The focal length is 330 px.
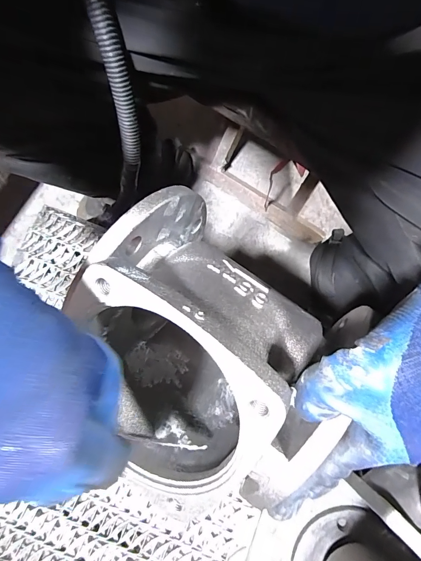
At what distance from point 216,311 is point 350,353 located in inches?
3.13

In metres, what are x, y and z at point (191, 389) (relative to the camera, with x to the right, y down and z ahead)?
(-0.018, 0.103, 0.311)

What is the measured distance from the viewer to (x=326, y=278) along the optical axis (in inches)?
20.12

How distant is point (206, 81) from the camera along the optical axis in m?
0.342

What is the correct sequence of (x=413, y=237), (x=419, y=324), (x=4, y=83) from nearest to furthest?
(x=419, y=324)
(x=413, y=237)
(x=4, y=83)

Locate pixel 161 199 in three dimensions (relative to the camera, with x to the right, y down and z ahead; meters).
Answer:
(-0.036, -0.061, 0.247)

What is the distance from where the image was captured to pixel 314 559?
1.598 ft

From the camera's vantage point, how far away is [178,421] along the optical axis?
283 mm

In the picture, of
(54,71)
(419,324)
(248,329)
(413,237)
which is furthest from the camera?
(54,71)

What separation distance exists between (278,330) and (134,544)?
0.956 feet

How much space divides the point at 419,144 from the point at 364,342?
18.3 cm

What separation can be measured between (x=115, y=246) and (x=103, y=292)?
0.039 meters

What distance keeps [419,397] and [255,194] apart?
0.497 meters

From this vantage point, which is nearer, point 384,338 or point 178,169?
point 384,338

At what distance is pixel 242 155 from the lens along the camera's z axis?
67.6 centimetres

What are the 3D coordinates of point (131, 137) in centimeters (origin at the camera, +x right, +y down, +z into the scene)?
(-8.5, -15.4, 35.6)

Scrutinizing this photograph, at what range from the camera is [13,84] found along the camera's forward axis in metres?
0.317

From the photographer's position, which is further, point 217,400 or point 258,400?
point 217,400

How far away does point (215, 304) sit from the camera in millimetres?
213

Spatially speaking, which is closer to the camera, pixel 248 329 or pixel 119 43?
pixel 248 329

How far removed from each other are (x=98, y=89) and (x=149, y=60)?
111mm

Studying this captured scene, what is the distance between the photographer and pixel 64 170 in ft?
1.323

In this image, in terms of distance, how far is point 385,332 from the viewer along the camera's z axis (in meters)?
0.176
